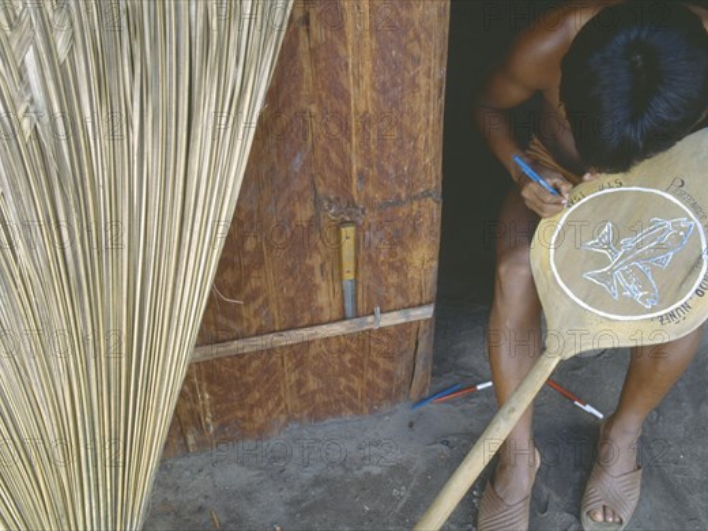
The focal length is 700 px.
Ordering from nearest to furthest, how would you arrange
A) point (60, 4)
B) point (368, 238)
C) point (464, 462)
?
point (60, 4), point (464, 462), point (368, 238)

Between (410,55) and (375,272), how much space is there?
0.50 m

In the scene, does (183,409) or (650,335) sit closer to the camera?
(650,335)

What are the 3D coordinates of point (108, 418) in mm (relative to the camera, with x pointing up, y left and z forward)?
(-230, 369, 1040)

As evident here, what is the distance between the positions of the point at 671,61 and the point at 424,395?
1.12m

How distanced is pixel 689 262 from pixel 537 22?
21.8 inches

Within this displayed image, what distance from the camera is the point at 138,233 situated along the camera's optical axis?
102cm

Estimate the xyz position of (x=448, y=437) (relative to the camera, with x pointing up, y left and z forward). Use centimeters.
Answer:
(-45, -25, 181)

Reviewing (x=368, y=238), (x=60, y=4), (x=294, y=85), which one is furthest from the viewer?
(x=368, y=238)

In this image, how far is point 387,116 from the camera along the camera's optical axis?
4.38ft

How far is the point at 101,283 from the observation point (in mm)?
1014

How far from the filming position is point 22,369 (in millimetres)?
988

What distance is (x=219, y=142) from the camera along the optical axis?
104cm

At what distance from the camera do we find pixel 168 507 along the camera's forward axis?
167cm

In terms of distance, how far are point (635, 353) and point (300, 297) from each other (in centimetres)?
75

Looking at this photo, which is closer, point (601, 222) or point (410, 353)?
point (601, 222)

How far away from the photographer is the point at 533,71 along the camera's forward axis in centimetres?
139

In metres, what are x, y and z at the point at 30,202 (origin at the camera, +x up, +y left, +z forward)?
(0.09, 0.44, 0.94)

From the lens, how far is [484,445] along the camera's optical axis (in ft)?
3.46

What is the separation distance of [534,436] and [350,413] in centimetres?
48

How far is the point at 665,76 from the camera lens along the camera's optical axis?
1.03 metres

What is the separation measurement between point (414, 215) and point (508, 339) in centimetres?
34

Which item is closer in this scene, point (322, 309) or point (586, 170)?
point (586, 170)
